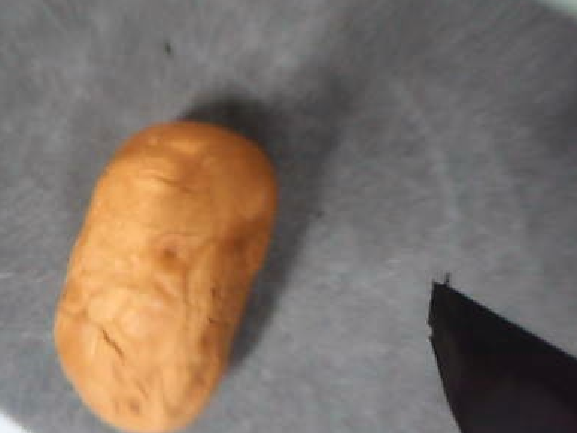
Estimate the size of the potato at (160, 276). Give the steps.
Actual span ~ 8.8 cm
Endpoints: (109, 423), (213, 126)
Span in pixels = sqrt((213 - 109)**2 + (423 - 126)**2) = 315 px
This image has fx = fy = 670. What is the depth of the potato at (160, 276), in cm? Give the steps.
Distance from the camera = focal length * actual span / span in pixels = 670 * 8.8 / 315 = 18.7 cm
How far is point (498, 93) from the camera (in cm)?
19.5
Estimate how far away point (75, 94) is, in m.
0.225
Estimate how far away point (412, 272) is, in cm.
20.3
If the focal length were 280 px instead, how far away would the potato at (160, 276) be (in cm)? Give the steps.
Distance from the camera = focal length * actual span / span in pixels = 280 * 8.8 / 315 = 7.8 cm
